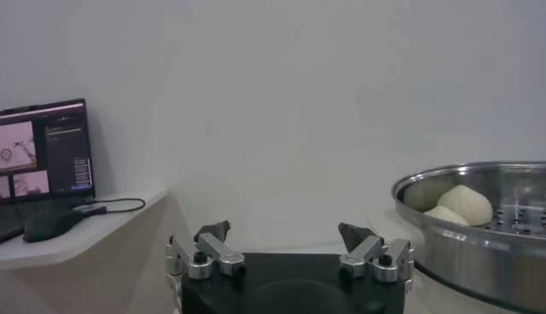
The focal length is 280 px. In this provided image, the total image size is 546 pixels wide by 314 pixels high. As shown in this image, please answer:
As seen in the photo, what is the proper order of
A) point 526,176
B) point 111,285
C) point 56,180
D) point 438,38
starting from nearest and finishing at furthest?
point 526,176 < point 438,38 < point 56,180 < point 111,285

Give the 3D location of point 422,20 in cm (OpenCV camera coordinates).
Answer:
(33.9, -31.5, 63.5)

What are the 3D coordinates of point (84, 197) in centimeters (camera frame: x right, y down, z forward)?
(-48.1, 10.0, 70.5)

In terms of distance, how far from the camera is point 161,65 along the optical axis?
707 mm

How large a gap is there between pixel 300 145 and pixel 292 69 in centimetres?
18.6

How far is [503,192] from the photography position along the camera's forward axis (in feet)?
1.494

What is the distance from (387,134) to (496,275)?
460 mm

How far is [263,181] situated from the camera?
0.727 meters

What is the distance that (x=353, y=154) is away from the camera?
0.696 meters

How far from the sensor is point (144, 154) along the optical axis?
2.446 feet

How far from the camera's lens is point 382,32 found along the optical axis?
0.648m

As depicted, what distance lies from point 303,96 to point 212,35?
26.9 centimetres

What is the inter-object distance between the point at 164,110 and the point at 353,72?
48.3 cm

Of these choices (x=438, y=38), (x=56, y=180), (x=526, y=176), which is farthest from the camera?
(x=56, y=180)

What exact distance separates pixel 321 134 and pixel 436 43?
33.3 cm

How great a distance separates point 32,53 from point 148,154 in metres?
0.405

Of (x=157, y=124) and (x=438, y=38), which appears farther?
(x=157, y=124)

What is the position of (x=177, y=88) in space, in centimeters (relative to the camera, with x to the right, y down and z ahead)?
(-24.5, -17.7, 71.2)

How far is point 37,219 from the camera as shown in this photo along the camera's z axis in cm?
47.8

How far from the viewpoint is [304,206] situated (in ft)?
2.386

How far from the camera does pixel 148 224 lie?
0.777 meters

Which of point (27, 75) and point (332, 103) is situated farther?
point (27, 75)

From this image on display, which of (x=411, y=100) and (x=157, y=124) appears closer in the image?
(x=411, y=100)
